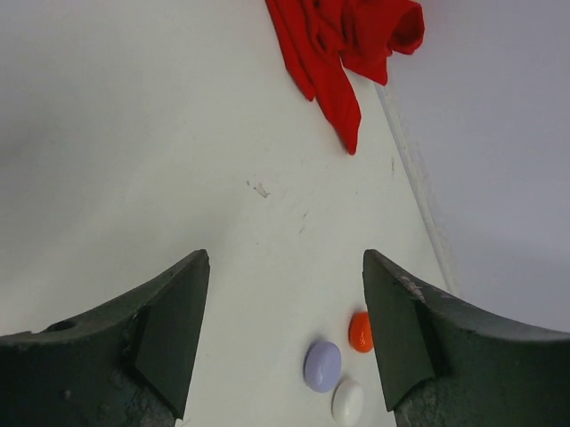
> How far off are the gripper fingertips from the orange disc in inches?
approx. 11.6 inches
